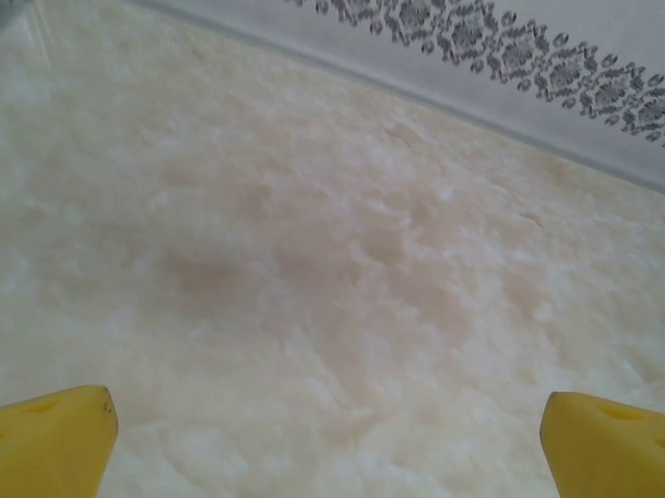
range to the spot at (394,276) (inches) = 13.6
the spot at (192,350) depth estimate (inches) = 10.6
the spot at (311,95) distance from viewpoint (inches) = 16.9
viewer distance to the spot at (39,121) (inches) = 12.6
